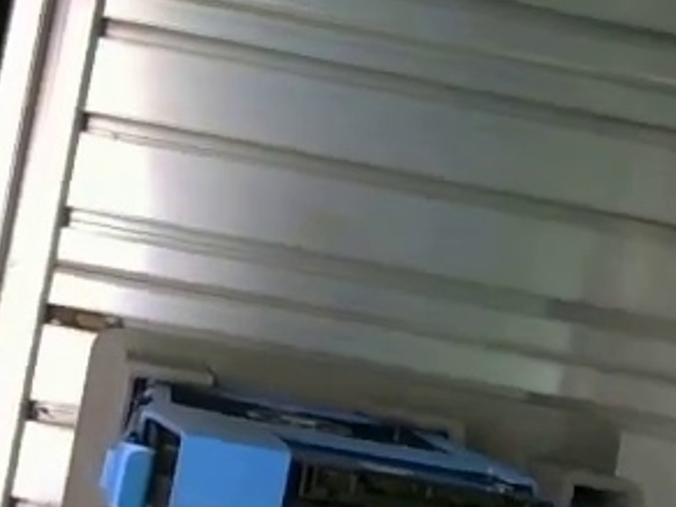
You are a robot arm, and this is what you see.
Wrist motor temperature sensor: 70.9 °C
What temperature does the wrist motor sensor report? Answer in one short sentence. The wrist motor sensor reports 70.9 °C.
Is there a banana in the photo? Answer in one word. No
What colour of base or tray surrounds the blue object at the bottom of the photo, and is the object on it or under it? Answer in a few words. On a grey base
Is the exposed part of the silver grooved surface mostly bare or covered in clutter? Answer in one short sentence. The exposed part of the silver surface is mostly bare.
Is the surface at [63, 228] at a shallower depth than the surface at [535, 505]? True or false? False.
